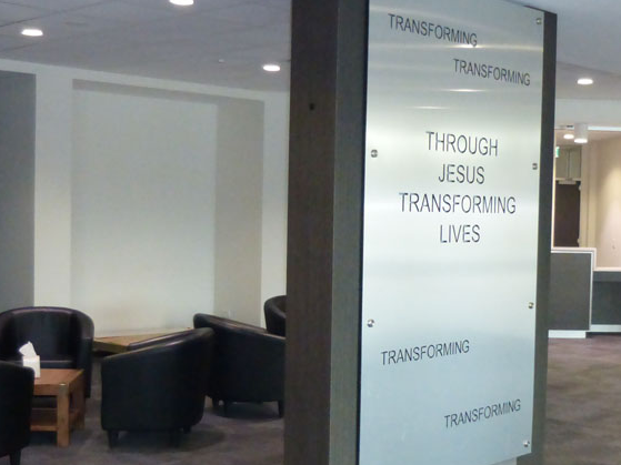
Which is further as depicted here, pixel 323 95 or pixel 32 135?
pixel 32 135

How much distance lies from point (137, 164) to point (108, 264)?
1.22 m

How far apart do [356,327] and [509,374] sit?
1.44 m

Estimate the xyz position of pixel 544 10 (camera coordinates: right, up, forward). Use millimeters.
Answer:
(1482, 1402, 6363)

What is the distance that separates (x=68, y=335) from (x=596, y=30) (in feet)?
16.1

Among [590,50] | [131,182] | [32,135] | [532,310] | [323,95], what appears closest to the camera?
[323,95]

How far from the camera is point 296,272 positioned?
5.16 metres

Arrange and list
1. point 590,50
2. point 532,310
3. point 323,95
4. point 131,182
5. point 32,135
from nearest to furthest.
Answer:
point 323,95 → point 532,310 → point 590,50 → point 32,135 → point 131,182

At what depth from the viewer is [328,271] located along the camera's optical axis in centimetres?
500

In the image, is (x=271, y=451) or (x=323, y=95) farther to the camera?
(x=271, y=451)

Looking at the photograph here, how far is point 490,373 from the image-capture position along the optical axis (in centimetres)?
594

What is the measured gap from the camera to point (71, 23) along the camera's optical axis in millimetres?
7704

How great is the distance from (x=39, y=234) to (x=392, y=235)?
5750 mm

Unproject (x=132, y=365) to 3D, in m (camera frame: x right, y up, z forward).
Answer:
(-1.20, -0.90, 6.83)

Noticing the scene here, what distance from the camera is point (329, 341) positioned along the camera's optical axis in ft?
16.4

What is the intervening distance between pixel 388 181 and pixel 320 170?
1.29 feet

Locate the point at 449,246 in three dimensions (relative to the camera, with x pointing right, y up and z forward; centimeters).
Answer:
(77, -8, 559)

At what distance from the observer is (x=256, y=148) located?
12.1m

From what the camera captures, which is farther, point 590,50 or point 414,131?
point 590,50

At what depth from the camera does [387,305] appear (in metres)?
5.24

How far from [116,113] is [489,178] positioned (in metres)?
6.77

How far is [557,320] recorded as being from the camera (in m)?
13.4

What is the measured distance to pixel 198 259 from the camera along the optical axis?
41.3 ft
